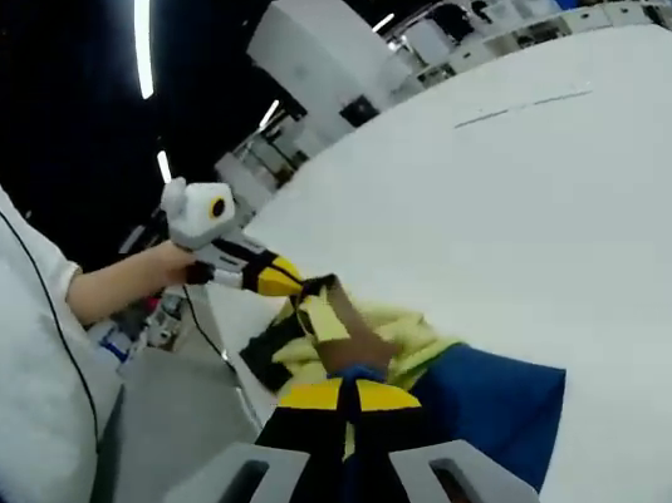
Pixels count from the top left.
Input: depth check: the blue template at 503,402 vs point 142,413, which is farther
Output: point 142,413
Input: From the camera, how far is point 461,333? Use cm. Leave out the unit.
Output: 16.5
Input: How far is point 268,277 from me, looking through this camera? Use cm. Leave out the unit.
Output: 27.2
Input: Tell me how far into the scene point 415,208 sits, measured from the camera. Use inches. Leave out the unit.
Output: 13.1
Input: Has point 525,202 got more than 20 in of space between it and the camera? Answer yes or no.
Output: no
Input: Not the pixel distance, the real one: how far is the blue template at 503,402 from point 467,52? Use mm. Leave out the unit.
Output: 2443
